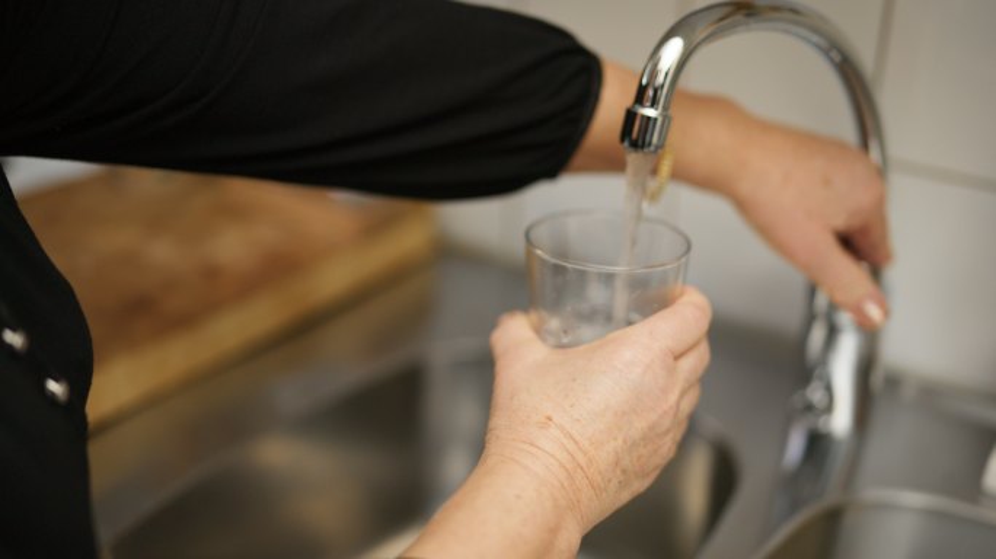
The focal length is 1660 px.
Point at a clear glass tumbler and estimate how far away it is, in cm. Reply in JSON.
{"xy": [600, 272], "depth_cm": 77.4}
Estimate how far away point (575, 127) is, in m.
0.892
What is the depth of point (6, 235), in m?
0.700
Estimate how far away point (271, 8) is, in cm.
81.6
